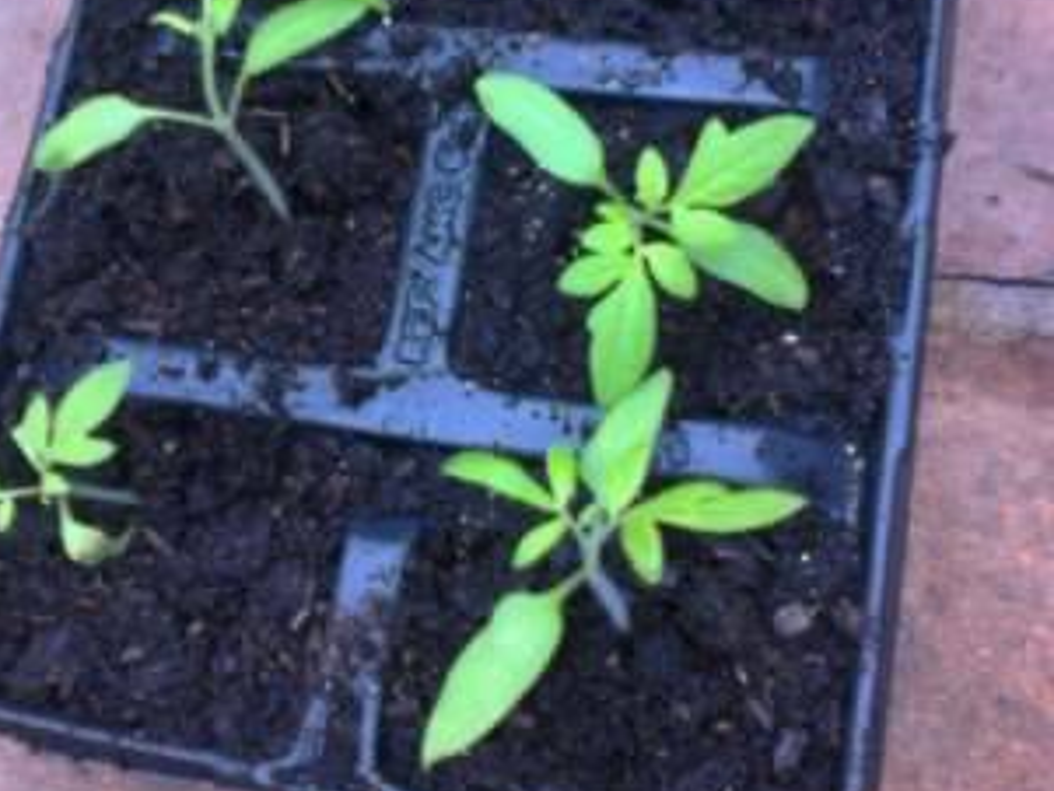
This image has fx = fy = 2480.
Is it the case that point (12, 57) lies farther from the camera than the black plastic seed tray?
yep

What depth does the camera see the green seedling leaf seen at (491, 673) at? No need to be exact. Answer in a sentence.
I'd estimate 36 cm.

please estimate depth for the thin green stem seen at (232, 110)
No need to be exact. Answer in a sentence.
I'd estimate 40 cm.

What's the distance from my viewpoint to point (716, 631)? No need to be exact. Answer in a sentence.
That's 39 cm.

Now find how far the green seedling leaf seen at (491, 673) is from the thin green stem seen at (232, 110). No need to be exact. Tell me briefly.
Somewhere around 11 cm.

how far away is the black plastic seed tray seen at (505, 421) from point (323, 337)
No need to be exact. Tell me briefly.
Estimated: 4 cm.

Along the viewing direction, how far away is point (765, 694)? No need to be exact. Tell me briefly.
Estimated at 39 cm.

